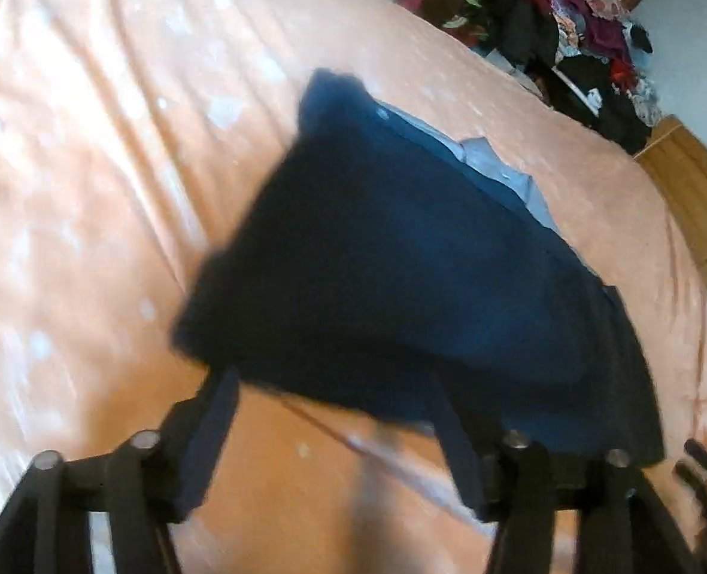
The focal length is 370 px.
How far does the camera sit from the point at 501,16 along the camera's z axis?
43.97 inches

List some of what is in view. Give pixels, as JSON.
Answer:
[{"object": "orange bedsheet", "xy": [38, 173]}, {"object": "dark navy garment", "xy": [398, 264]}]

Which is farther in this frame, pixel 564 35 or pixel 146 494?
pixel 564 35

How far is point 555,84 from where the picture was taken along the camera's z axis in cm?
122.6

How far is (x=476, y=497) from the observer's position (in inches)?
2.65

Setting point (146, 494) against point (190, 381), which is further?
point (190, 381)

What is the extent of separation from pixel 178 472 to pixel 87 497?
0.080 feet

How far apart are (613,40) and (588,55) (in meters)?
0.187

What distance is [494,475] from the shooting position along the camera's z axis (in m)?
0.068

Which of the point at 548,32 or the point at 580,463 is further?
the point at 548,32

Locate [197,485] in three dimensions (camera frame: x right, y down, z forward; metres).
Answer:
(-0.035, 0.046, 0.070)

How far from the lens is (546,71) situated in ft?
4.017

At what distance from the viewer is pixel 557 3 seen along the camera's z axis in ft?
3.560

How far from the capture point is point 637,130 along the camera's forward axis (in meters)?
1.139

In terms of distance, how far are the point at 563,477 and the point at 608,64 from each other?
1.883 meters

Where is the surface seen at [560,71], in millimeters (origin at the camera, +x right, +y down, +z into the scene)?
(880, -883, 1172)

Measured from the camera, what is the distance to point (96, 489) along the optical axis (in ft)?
0.184
